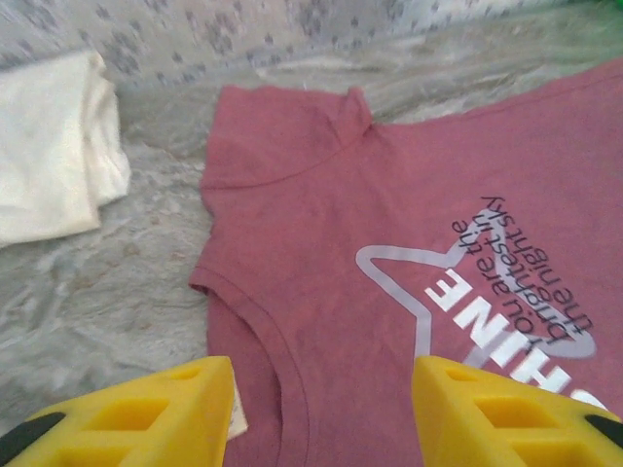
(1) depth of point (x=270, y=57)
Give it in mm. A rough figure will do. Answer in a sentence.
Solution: It's 483 mm away.
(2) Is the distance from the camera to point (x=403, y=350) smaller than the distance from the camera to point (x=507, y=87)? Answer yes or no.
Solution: yes
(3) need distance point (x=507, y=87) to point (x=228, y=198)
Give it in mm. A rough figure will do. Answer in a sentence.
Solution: They're about 343 mm apart.
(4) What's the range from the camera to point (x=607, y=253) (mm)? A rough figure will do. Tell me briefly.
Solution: Approximately 314 mm.
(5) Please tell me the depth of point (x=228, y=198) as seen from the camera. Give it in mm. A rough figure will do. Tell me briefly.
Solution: Roughly 358 mm.
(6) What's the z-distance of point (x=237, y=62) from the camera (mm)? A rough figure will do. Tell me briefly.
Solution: About 479 mm.
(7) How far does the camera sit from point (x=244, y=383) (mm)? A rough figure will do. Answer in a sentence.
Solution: It's about 268 mm away.
